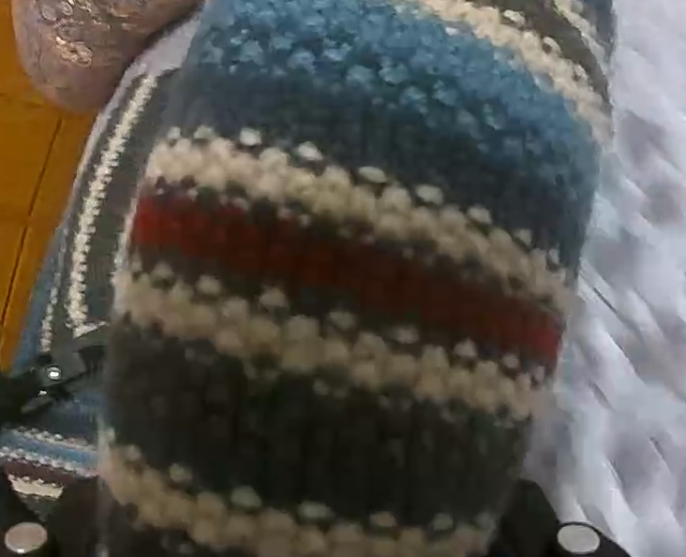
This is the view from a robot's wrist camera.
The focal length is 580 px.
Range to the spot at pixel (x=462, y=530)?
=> 8.5 cm
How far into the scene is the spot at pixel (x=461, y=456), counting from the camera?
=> 8.4 cm
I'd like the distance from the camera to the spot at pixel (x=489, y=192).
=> 8.5 cm
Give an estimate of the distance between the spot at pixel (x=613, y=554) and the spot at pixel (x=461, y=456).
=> 3.3 cm
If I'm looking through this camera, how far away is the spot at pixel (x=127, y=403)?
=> 8.4 cm
